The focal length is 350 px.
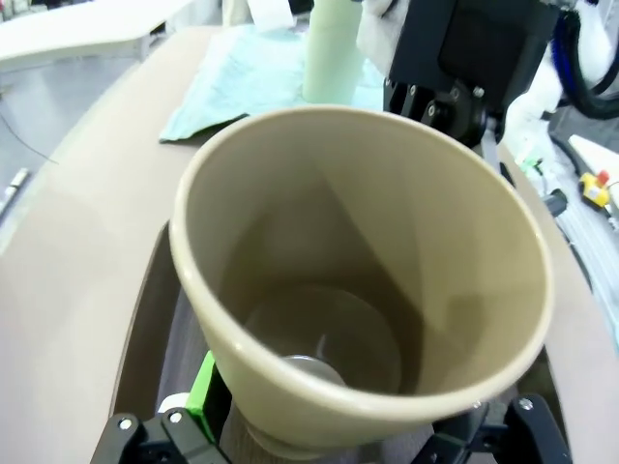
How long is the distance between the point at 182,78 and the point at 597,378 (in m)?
0.632

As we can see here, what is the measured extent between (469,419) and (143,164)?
338mm

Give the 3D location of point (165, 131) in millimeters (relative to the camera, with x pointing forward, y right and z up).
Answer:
(355, -158, 117)

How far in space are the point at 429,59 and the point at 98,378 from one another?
25.1 centimetres

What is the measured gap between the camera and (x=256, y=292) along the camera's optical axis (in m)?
0.147

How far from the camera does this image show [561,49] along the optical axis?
0.476ft

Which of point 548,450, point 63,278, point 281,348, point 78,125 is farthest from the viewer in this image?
point 78,125

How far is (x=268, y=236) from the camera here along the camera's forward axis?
0.131 meters

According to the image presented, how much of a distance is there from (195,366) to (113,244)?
12.5 centimetres

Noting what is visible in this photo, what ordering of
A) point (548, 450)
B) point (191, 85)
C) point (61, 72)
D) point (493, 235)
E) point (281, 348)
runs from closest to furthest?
1. point (548, 450)
2. point (493, 235)
3. point (281, 348)
4. point (191, 85)
5. point (61, 72)

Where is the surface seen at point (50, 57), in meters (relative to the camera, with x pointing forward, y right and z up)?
(0.674, -0.701, 0.491)

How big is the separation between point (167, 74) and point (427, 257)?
1.639 feet

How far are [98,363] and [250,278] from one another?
138 mm

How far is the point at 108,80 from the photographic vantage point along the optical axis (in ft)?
7.629

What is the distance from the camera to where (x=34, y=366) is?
6.75 inches

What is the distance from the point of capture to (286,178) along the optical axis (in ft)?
0.387

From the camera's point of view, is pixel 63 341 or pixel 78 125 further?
pixel 78 125

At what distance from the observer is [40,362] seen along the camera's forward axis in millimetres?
174

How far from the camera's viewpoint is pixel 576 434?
0.193 meters

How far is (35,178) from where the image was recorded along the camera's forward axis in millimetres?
1487

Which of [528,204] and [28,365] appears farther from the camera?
[528,204]

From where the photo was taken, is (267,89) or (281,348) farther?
(267,89)

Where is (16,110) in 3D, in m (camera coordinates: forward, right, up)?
(1.863, -2.216, 0.968)
